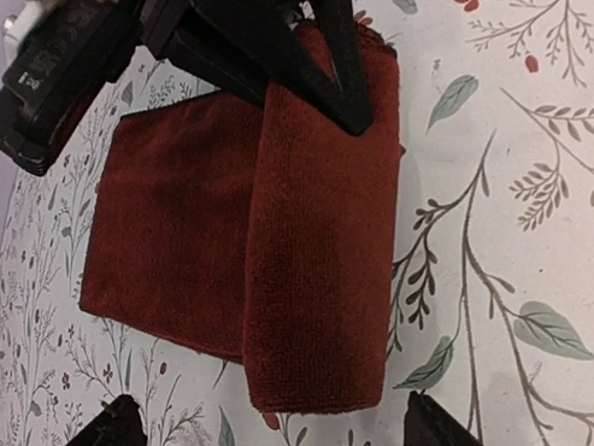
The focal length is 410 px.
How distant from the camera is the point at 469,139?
15.1 cm

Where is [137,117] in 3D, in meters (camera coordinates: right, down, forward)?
(-0.118, -0.079, 0.283)

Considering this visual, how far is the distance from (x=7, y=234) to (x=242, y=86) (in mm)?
533

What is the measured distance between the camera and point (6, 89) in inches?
3.32

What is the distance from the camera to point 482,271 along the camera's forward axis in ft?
0.453

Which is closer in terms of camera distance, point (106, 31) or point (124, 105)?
point (106, 31)

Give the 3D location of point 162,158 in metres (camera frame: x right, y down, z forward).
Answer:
(-0.086, -0.041, 0.250)

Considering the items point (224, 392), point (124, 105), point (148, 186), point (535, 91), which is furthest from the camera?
point (124, 105)

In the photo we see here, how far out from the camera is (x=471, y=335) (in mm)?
135

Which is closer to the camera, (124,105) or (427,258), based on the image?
(427,258)

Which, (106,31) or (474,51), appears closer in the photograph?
(106,31)

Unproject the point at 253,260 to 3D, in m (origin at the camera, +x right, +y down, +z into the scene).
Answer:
(-0.014, 0.012, 0.132)

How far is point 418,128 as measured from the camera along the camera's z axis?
0.166m

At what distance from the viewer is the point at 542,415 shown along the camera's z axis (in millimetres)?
112

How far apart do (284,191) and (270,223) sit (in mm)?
12

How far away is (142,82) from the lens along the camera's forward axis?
32.7cm

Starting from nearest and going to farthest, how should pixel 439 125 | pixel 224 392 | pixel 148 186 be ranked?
pixel 439 125 < pixel 224 392 < pixel 148 186

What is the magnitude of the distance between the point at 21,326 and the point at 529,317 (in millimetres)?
489

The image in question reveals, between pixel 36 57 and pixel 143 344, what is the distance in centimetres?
20.0

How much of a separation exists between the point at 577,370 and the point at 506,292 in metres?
0.038

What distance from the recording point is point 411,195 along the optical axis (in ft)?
0.531

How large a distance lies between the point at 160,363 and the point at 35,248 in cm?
28.4

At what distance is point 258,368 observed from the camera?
0.125 metres
